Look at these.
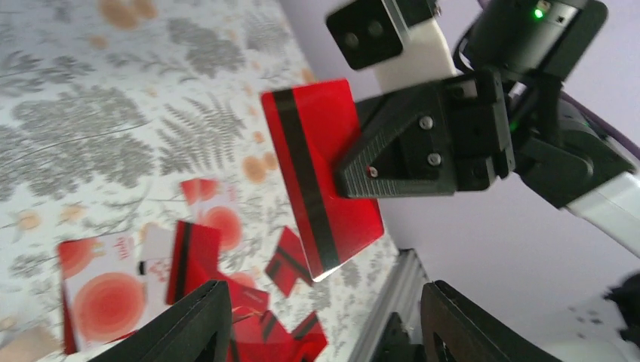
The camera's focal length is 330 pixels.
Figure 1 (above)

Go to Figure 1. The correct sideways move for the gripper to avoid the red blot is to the right.
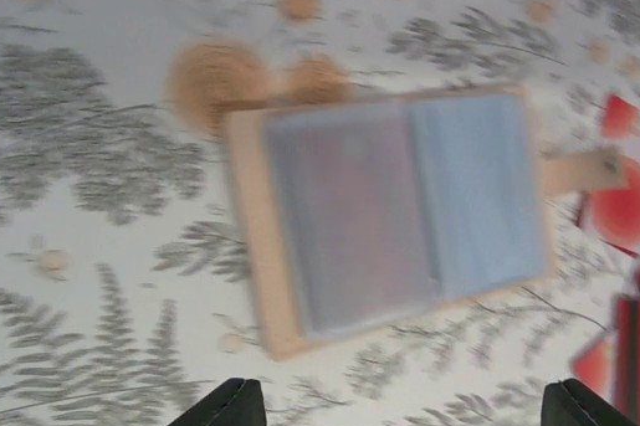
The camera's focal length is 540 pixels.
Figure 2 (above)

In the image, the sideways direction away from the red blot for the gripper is left.
